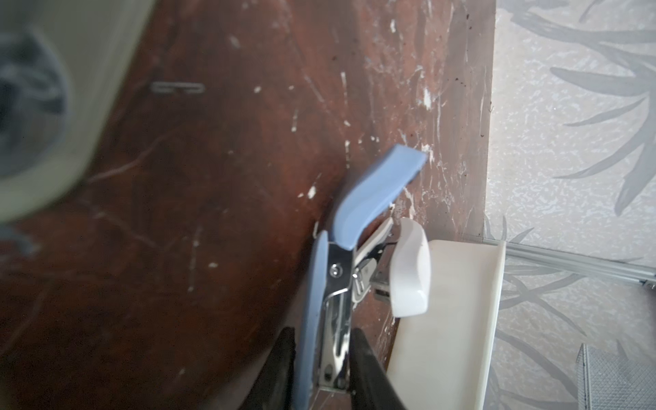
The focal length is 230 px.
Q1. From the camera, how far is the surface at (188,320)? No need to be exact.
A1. 7 cm.

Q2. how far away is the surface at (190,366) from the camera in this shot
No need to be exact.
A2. 7 cm.

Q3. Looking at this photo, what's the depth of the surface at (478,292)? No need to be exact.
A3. 17 cm.

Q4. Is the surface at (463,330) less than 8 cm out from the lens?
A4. No.

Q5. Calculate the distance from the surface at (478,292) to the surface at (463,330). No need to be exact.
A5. 3 cm.

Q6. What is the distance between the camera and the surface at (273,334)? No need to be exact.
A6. 10 cm.

